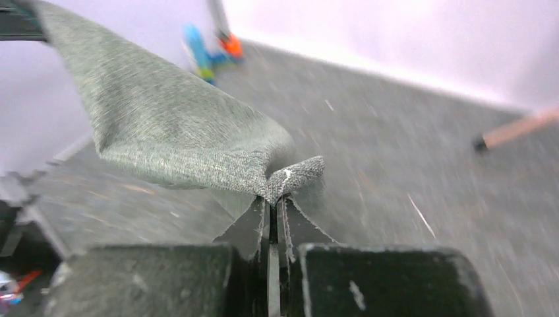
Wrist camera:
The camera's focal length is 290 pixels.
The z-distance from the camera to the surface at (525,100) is 55.4 cm.
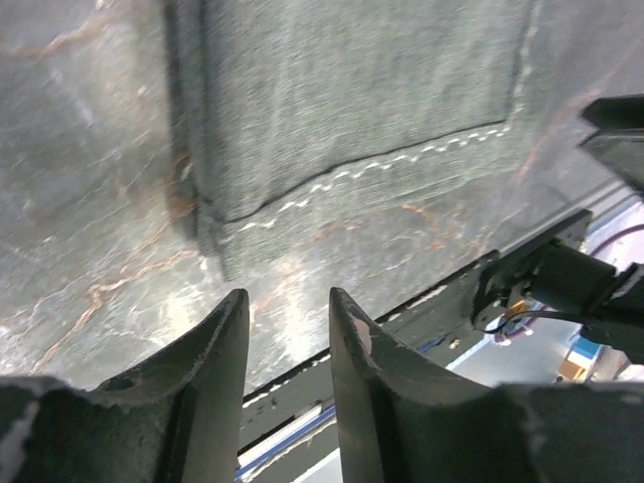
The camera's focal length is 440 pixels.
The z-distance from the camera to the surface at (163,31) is 14.3 cm.
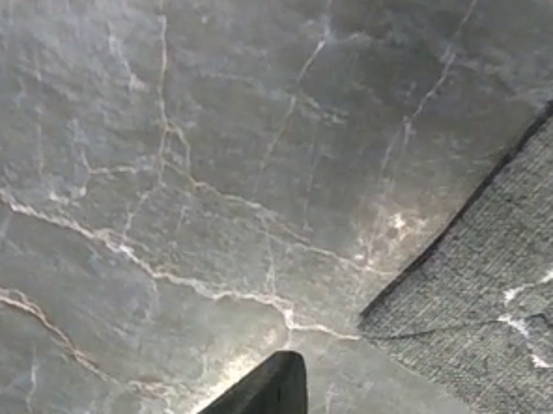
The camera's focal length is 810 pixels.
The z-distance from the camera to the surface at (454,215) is 15.1 cm.
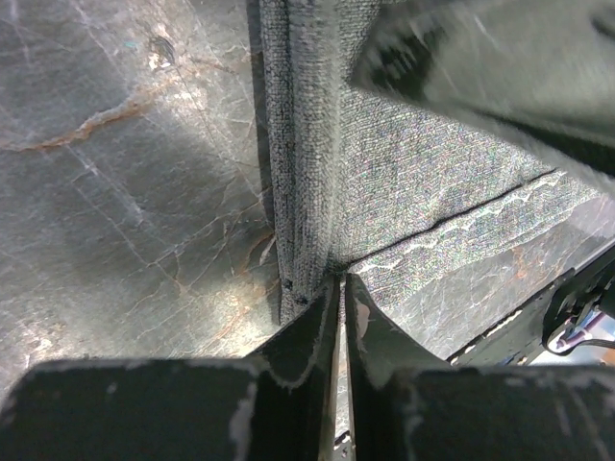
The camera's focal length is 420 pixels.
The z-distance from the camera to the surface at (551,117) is 7.2 cm.
